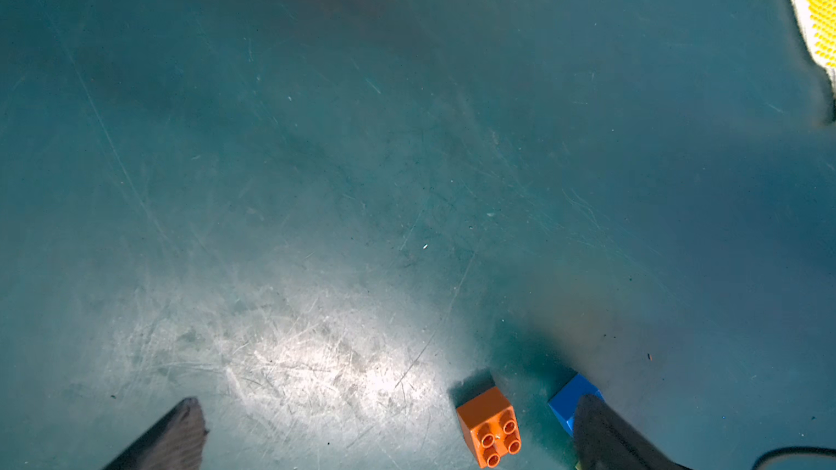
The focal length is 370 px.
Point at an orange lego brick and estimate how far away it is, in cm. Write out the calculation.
Location: (488, 422)
Edges: (473, 398), (506, 454)
Size in pixels = sqrt((506 - 473)^2 + (454 - 398)^2) = 65 px
Real size: about 4.0 cm
Distance from the camera = focal length * real size / size in pixels = 370 * 4.0 / 65 = 22.8 cm
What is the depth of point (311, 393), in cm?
21.1
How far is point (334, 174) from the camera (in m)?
0.19
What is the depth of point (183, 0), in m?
0.16
